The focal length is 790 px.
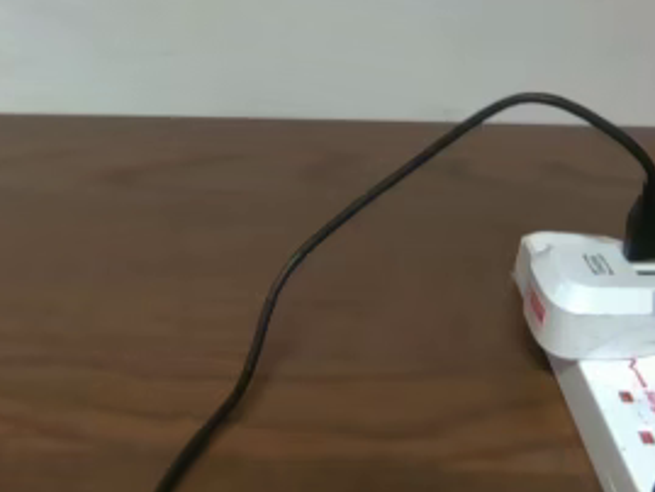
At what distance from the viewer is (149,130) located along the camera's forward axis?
584 millimetres

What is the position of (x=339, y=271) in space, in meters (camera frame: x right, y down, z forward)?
(0.005, 0.014, 0.432)

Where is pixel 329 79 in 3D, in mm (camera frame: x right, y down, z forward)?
(0, -127, 604)

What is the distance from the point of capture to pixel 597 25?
59.5 cm

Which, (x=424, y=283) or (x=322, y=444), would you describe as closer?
(x=322, y=444)

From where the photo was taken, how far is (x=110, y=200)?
1.606ft

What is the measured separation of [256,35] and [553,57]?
0.221 meters

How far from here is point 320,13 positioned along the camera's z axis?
578 millimetres

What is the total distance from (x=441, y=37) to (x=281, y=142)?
14.2 cm

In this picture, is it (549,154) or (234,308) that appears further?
(549,154)

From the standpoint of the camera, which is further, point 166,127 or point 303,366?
point 166,127

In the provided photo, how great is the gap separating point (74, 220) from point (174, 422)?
186 millimetres

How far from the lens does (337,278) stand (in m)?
0.427

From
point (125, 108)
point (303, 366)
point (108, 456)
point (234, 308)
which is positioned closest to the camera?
point (108, 456)

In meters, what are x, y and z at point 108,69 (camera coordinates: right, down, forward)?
(-0.168, -0.135, 0.588)

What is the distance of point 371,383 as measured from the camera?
35.8cm

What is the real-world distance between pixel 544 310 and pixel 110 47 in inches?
15.18

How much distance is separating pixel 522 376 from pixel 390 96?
11.99 inches

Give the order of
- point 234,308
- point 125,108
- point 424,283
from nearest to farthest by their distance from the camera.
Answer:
point 234,308
point 424,283
point 125,108

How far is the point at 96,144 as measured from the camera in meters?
0.559

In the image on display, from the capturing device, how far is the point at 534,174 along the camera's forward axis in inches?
21.35

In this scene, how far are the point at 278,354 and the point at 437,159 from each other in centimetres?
23.7

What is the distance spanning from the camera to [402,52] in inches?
23.46
